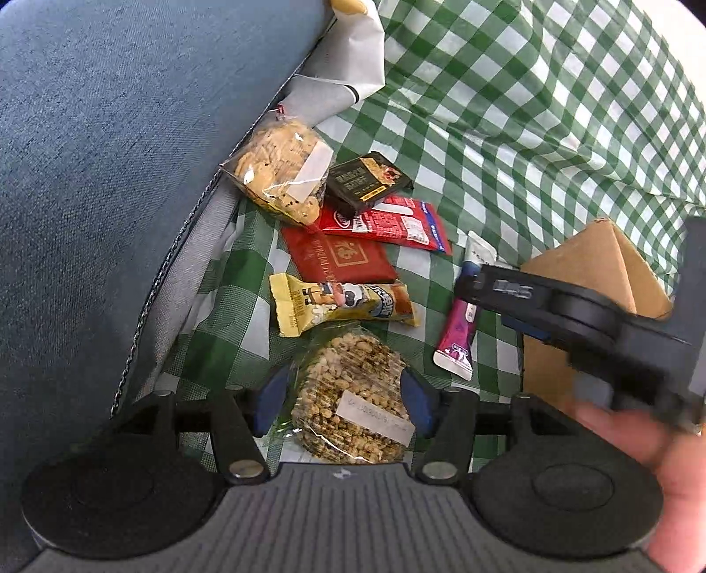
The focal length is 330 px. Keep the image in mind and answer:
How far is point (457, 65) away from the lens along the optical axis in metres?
0.348

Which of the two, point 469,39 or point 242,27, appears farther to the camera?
point 469,39

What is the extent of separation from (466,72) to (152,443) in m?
0.496

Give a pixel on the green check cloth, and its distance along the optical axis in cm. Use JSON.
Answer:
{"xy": [508, 110], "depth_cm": 38.1}

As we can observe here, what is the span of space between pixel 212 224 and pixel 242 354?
0.092 metres

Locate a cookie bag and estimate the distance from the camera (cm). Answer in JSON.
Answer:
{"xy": [283, 168], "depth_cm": 20.4}

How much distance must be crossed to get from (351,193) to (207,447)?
19.7 centimetres

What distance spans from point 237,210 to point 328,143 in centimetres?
13.2

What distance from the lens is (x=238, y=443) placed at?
0.067 meters

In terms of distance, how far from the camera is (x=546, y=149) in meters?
0.403

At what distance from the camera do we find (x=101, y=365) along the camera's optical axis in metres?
0.105

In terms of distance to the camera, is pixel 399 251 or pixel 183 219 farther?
pixel 399 251

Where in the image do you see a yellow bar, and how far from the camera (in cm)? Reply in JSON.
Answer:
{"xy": [340, 304], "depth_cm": 20.1}

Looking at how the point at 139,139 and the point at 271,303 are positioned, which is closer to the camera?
the point at 139,139

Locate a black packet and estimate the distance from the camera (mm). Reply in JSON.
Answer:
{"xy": [366, 179], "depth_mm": 262}

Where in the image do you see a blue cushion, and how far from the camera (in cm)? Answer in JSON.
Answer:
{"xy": [110, 154], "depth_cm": 7.7}

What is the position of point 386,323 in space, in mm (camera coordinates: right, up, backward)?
(31, -21, -245)

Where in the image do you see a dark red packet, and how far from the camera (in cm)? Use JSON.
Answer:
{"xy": [340, 258], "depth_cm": 24.1}

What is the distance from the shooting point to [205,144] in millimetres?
140

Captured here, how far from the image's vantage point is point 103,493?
4.2 cm

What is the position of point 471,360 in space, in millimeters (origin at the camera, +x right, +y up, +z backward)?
(108, -56, -264)

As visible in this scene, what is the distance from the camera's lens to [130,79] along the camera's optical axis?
2.96 inches

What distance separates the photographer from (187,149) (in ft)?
0.400
